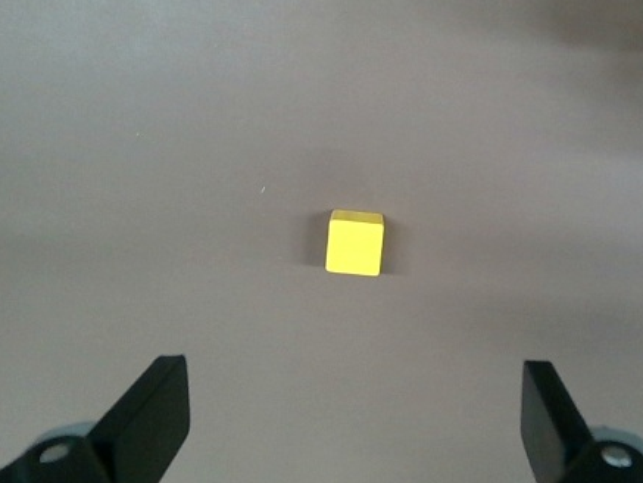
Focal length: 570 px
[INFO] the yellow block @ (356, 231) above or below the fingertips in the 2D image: above
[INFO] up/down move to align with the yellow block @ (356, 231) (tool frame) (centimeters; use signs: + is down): 4
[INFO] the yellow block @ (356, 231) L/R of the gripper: left
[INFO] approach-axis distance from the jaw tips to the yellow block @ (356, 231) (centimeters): 35
